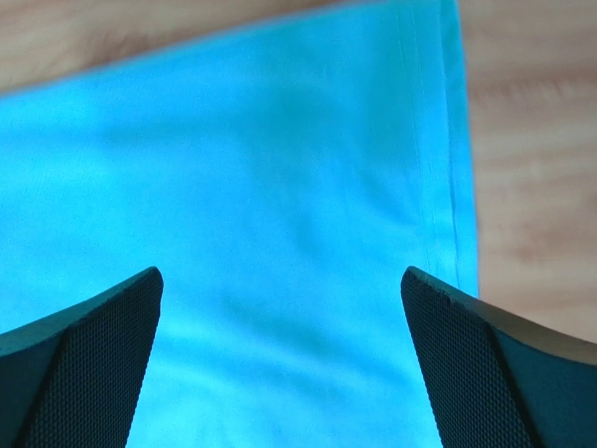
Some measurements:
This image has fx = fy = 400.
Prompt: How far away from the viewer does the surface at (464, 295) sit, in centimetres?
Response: About 11.1 cm.

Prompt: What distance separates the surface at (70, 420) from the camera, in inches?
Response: About 3.3 in.

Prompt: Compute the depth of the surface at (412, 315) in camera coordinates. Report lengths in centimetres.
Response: About 13.6 cm.

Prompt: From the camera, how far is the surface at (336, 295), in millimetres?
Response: About 226 mm.

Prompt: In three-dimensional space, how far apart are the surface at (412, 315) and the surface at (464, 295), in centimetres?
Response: About 2.8 cm.

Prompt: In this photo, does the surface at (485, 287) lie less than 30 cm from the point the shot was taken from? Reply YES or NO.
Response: YES.

